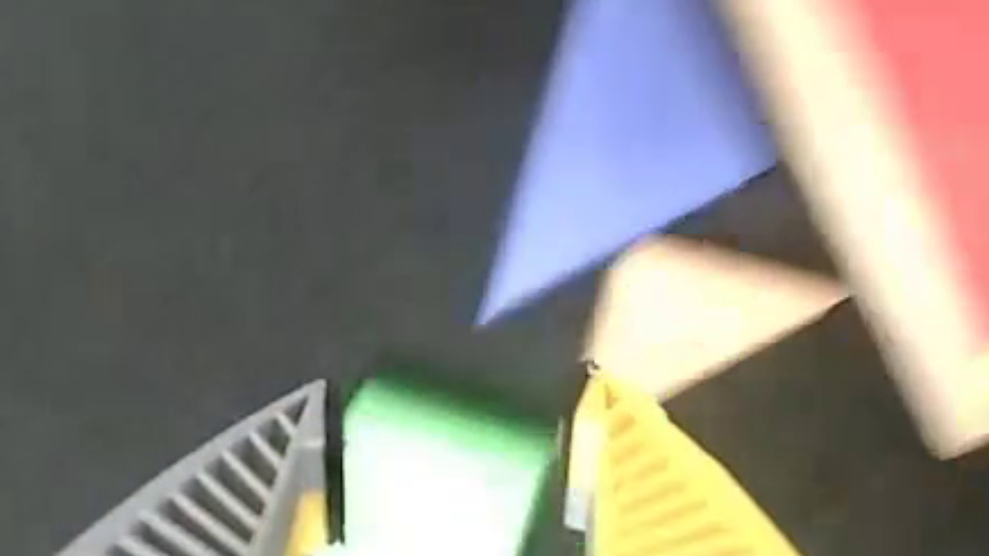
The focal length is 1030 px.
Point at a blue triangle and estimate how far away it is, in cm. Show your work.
Location: (647, 132)
Endpoints: (545, 94), (773, 160)
Size in the image = √((773 − 545)² + (160 − 94)²) = 237 px
True size ≈ 3.6 cm
Depth = focal length × true size / size in the image = 1030 × 3.6 / 237 = 15.6 cm
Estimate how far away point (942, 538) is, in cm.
17.5
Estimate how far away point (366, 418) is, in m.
0.17
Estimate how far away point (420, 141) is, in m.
0.17
